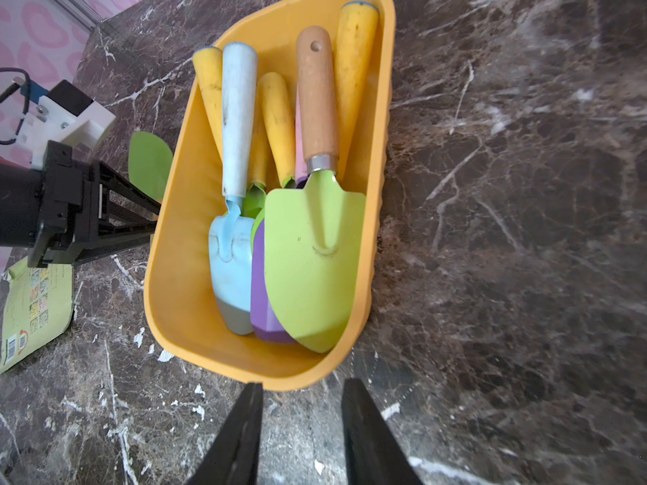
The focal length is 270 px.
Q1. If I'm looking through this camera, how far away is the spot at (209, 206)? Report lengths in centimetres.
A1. About 23.4 centimetres.

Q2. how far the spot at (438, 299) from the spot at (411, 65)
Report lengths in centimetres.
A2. About 17.2 centimetres.

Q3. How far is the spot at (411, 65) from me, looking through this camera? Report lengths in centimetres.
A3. About 22.6 centimetres.

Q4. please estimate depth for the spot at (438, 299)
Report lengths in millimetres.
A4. About 180 millimetres.

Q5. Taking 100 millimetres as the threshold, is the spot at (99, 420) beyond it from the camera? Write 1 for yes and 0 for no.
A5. 1

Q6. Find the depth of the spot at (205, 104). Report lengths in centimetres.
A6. About 21.3 centimetres.

